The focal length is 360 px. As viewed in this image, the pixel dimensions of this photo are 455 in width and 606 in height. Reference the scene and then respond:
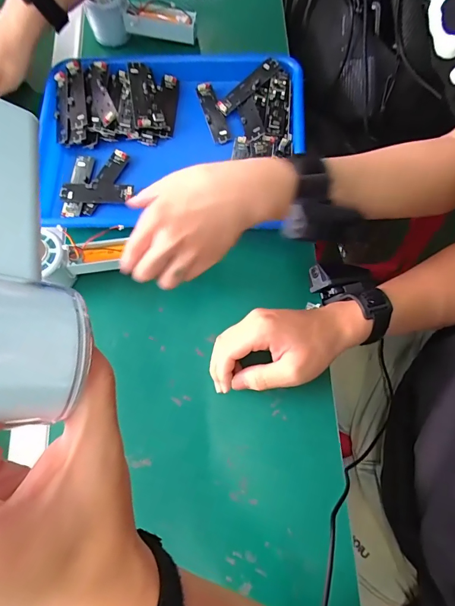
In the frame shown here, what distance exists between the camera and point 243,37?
566 millimetres

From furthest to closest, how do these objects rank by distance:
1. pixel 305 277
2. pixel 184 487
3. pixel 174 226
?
pixel 305 277, pixel 184 487, pixel 174 226

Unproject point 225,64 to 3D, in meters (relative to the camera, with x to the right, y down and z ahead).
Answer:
(-0.003, -0.307, 0.467)

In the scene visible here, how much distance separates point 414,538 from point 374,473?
105 millimetres

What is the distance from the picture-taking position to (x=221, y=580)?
0.333 meters

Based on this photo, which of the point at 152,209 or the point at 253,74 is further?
the point at 253,74

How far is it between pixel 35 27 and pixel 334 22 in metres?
0.367

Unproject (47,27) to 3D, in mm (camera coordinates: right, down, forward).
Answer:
(-216, -330, 435)

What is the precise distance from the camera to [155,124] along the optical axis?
1.506 feet

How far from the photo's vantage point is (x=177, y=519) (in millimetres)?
350

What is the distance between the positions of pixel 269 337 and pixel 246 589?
22.9cm

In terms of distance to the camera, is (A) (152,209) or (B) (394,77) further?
(B) (394,77)

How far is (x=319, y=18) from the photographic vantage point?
486 millimetres

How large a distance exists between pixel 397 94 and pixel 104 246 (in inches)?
16.34

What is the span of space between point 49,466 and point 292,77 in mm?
497

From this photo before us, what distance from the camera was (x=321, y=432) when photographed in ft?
1.223

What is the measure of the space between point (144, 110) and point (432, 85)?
35.5 centimetres

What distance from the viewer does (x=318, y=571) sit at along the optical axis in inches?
13.12

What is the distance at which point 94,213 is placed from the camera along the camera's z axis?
443 mm

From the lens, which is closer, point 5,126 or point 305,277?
point 5,126

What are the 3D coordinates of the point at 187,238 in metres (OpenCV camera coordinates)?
(-0.035, -0.057, 0.322)

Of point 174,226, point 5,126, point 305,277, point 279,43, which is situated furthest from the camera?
point 279,43

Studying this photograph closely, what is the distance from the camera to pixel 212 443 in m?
0.372
